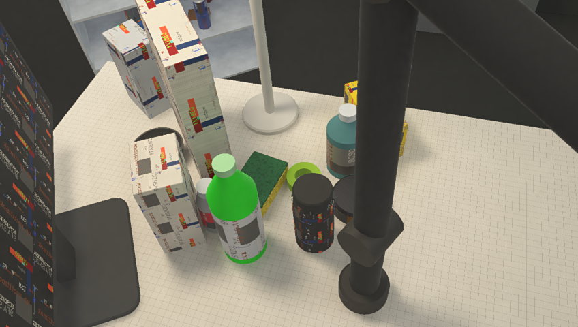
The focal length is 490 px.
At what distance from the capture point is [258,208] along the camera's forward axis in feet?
2.286

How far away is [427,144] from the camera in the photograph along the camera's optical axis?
89.5 cm

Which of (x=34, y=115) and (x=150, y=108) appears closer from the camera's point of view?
(x=34, y=115)

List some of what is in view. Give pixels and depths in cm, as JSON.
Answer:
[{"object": "bottle", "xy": [341, 142], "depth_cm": 78.3}, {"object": "jar", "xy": [313, 212], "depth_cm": 67.9}, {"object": "box", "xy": [187, 80], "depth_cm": 65.8}]

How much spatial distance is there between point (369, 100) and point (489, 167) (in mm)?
536

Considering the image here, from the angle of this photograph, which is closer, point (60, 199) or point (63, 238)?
point (63, 238)

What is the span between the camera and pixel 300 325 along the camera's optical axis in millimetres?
703

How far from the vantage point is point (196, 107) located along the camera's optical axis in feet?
2.293

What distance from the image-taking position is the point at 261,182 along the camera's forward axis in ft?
2.701

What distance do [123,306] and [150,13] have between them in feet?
1.413

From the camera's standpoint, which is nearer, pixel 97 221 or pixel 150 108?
pixel 97 221

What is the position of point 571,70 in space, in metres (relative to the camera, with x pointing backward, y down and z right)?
(-0.279, -0.053, 0.160)

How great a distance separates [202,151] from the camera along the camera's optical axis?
0.767 m

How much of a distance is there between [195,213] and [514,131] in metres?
0.593

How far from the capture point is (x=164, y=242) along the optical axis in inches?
30.11

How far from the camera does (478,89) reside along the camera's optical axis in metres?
2.035

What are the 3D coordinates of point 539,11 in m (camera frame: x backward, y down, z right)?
(-2.328, -0.718, 1.187)

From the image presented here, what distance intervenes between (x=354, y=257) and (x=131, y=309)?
1.158 ft
